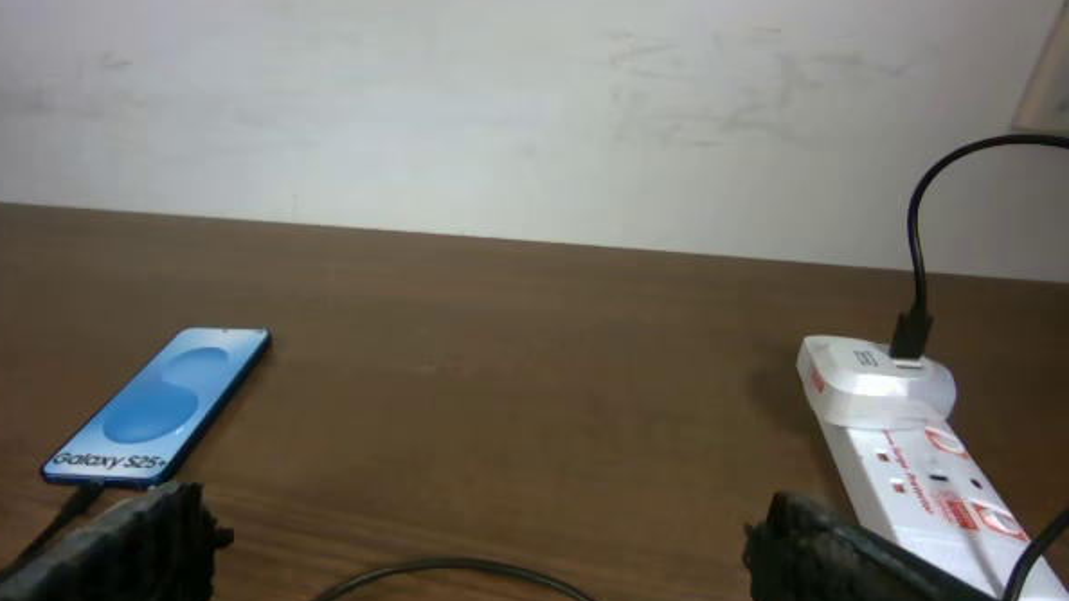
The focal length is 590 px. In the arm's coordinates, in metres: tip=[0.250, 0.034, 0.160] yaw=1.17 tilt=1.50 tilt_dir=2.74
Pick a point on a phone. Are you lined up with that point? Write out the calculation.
Phone: at (126, 452)
Going straight down, the gripper lands: below the image
Error right in the image ≈ -0.215 m
Error up in the image ≈ 0.187 m
Image right, in the arm's axes = (cos(yaw), sin(yaw)) = (cos(1.17), sin(1.17)) = (0.390, 0.921)
Image up, in the arm's axes = (-sin(yaw), cos(yaw)) = (-0.921, 0.390)
Move = error right × image right + error up × image up = -0.215 × (0.390, 0.921) + 0.187 × (-0.921, 0.390) = (-0.256, -0.125) m
Goal = tip + move = (0.250, 0.034) + (-0.256, -0.125) = (-0.006, -0.091) m
Length of the move = √((-0.256)² + (-0.125)²) = 0.285 m
Lined up (within 0.02 m)? 0.285 ≥ 0.02, so no
